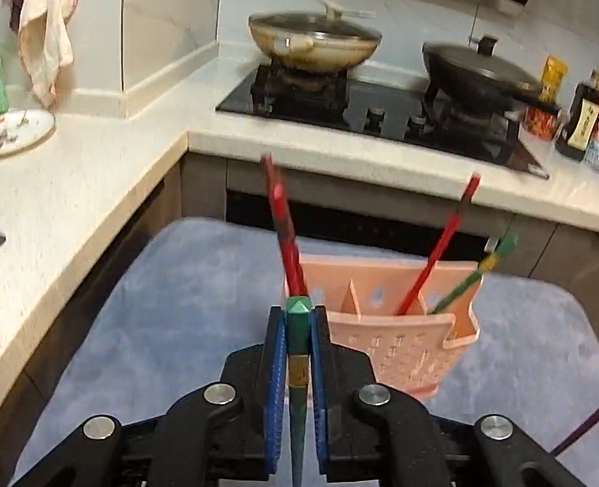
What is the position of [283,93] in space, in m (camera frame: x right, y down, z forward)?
(-0.038, -0.351, 0.878)

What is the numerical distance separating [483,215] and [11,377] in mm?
820

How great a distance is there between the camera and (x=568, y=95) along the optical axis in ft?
3.482

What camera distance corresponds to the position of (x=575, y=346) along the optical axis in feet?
1.542

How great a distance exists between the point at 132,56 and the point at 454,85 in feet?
2.302

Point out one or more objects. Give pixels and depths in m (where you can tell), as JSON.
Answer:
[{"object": "green chopstick", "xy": [296, 375]}, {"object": "pink perforated holder", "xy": [398, 349], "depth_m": 0.320}, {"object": "grey-blue mat", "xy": [181, 311], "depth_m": 0.446}]

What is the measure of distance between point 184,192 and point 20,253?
436 mm

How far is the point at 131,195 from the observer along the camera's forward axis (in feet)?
1.733

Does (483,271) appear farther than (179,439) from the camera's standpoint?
Yes

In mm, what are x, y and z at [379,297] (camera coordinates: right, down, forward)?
(75, 51, 366)

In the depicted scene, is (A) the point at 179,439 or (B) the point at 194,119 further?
(B) the point at 194,119

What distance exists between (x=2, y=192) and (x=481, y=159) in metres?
0.902

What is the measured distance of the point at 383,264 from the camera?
0.346 meters

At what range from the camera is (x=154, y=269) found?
49.1 cm

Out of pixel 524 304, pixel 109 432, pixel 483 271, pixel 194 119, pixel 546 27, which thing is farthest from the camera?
pixel 546 27

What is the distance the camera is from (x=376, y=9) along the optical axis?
101.6 cm

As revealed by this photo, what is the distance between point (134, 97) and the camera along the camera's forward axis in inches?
27.79

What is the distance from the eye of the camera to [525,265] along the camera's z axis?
2.660ft
